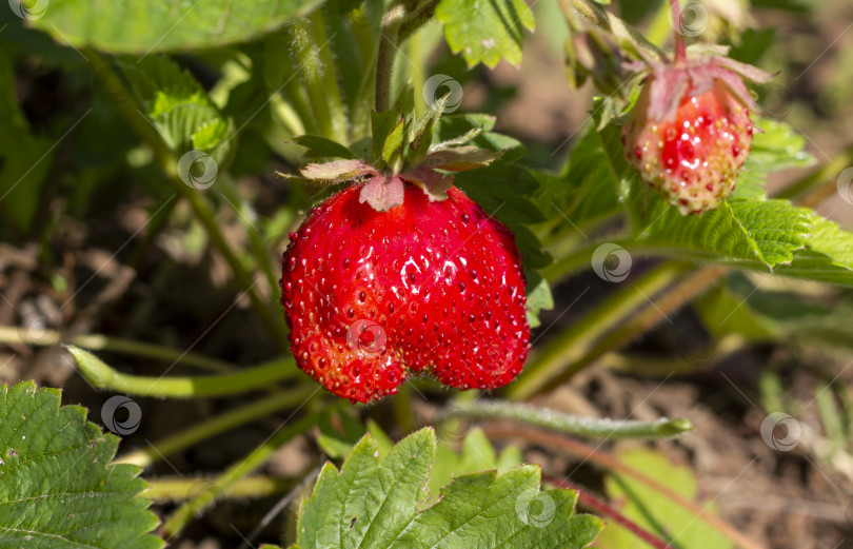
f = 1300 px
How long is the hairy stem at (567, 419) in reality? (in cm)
5.2
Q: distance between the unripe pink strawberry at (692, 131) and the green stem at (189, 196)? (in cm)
11.9
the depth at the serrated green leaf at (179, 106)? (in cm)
25.8
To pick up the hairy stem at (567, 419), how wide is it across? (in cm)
0.4
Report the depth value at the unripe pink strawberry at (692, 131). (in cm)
21.3
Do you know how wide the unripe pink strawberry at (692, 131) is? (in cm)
2.5
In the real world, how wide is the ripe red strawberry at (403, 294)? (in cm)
4.2
